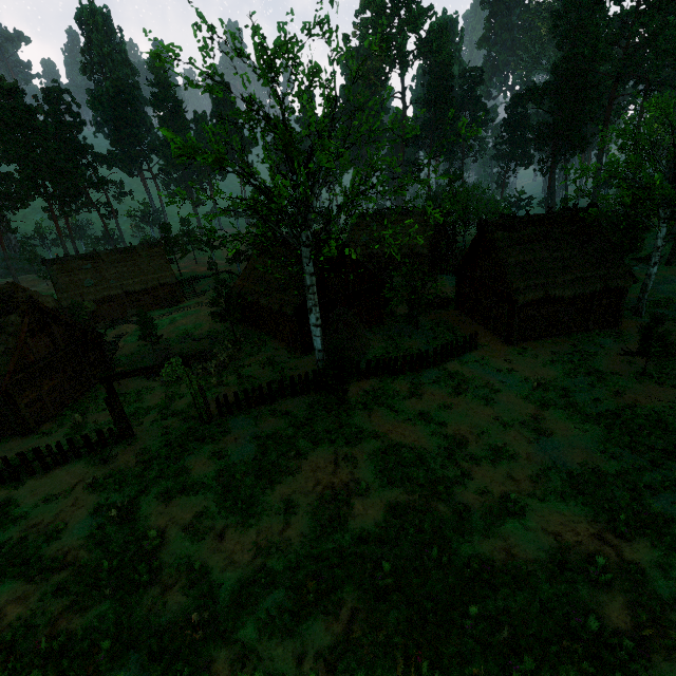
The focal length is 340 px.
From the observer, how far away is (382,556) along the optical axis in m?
9.61

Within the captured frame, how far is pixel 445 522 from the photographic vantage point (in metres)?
10.5

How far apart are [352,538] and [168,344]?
2915cm

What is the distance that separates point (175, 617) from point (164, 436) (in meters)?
9.02

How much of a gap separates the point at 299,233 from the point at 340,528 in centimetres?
1248

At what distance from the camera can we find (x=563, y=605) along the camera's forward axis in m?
7.96

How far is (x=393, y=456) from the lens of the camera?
1372 centimetres

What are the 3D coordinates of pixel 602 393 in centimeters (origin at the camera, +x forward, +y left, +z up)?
(1720, -1347, -282)

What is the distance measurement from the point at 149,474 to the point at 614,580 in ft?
51.4

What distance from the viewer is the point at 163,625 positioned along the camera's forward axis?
8.57 meters

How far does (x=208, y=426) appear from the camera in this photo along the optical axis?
1667 cm

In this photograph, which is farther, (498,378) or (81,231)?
(81,231)

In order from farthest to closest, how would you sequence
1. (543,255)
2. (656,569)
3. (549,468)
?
(543,255)
(549,468)
(656,569)

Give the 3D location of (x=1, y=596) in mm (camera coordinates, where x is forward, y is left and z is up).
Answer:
(9789, 9743, -7479)

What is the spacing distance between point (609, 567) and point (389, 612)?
5775 millimetres

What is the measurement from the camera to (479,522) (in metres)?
10.5

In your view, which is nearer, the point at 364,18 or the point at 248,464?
the point at 248,464

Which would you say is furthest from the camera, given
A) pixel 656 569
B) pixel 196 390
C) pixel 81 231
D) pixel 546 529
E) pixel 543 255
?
pixel 81 231

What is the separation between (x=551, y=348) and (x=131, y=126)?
8387 centimetres

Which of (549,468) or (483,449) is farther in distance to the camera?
(483,449)

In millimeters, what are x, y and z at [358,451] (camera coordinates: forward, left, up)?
(14219, -866, -4777)

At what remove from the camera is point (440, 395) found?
18.7 m

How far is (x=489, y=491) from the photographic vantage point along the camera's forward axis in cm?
1193
